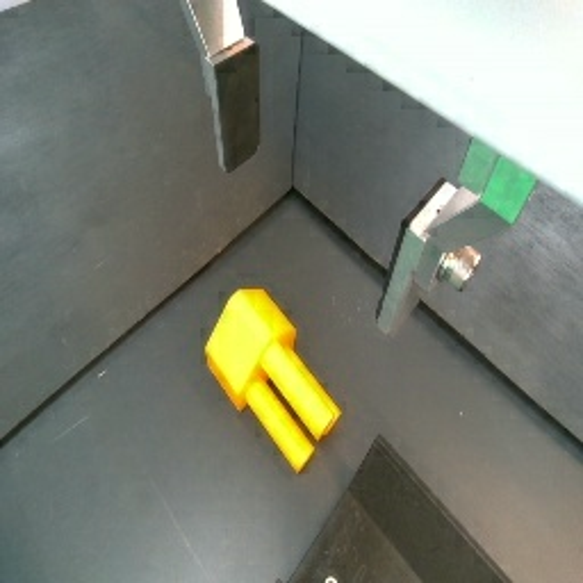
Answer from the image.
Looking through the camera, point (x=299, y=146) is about 40cm away.
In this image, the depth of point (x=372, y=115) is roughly 36cm.
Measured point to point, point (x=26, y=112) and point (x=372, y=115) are 31cm apart.
